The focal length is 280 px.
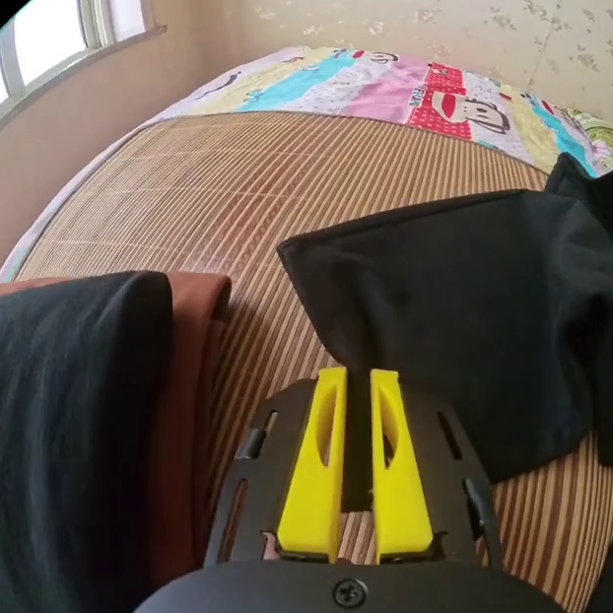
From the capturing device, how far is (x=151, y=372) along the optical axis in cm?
12.6

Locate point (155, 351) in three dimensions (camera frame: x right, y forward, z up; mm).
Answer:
(-77, 131, -18)

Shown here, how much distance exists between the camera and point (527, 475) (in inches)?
4.61

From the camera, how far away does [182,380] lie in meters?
0.139

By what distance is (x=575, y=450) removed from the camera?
116 mm

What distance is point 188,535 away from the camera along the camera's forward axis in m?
0.103

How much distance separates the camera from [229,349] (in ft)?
0.627

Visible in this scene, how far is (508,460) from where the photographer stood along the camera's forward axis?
124 millimetres

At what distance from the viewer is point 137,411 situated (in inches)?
4.44

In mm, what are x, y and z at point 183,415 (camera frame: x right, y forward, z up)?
(-66, 132, -52)

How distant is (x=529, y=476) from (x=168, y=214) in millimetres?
411

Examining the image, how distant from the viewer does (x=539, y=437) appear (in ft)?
0.418

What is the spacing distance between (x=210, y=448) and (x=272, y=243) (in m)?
0.171

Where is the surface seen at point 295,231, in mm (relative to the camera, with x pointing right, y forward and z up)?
(-12, 258, 69)
